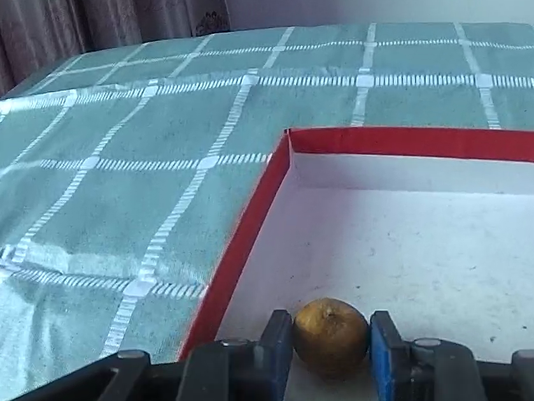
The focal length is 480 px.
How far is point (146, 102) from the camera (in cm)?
36.4
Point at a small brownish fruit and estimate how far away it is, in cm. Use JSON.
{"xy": [331, 336], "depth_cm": 14.2}
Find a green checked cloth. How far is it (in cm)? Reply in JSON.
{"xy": [105, 160], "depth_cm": 29.8}
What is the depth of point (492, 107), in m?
0.316
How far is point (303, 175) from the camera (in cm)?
24.5
